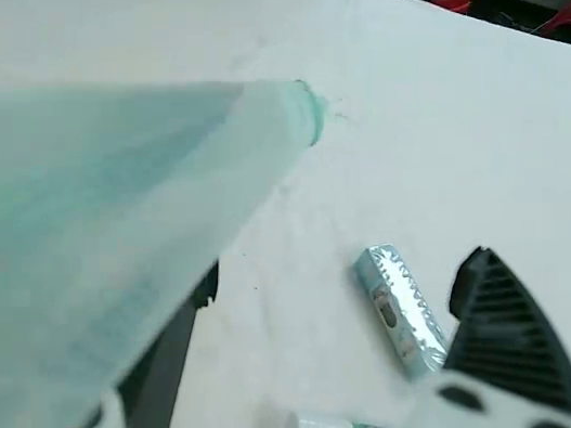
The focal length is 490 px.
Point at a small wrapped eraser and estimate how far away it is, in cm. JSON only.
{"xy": [399, 307], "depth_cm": 21.0}
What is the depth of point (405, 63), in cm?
35.5
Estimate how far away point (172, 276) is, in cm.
16.5
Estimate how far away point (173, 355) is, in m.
0.08
